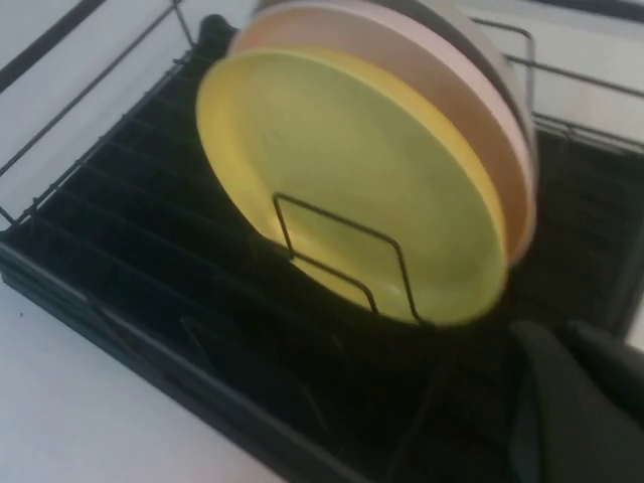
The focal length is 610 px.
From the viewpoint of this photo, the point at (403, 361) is 359 mm away.
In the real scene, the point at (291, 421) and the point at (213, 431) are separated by 59 mm, point to point.
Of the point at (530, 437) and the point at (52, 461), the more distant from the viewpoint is the point at (52, 461).
